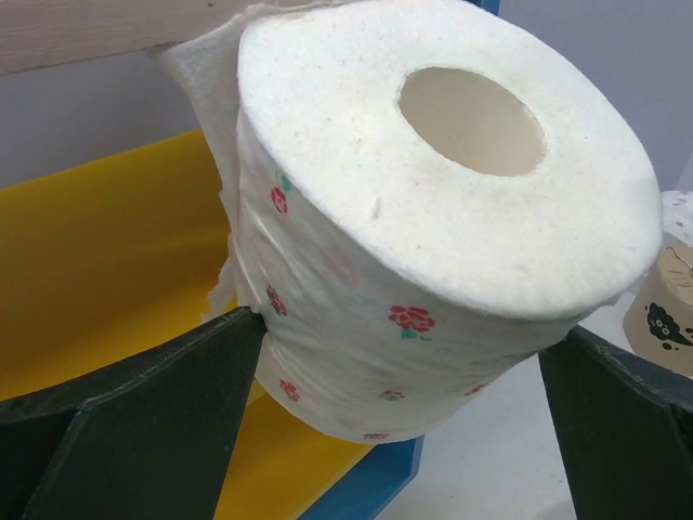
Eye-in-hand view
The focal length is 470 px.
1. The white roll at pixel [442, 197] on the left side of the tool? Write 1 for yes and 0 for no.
0
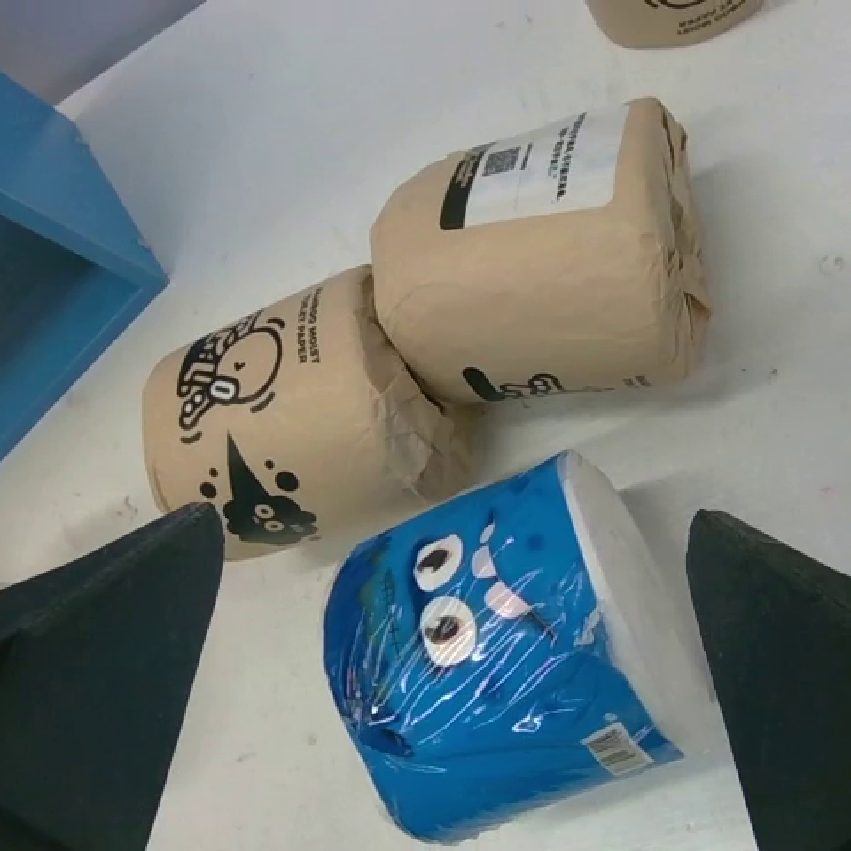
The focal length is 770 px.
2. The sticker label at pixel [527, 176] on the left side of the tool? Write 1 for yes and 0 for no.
0
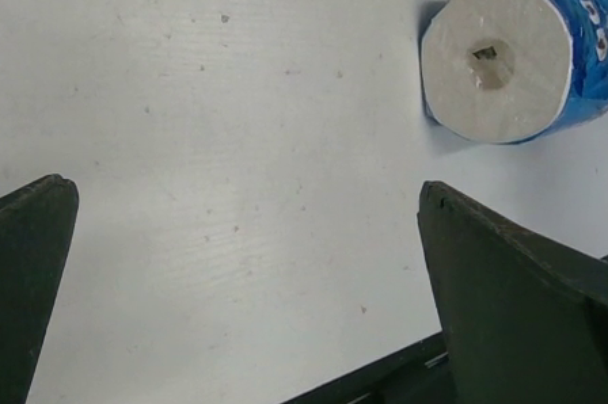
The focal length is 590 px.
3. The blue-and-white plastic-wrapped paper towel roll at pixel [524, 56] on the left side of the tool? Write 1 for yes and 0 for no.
0
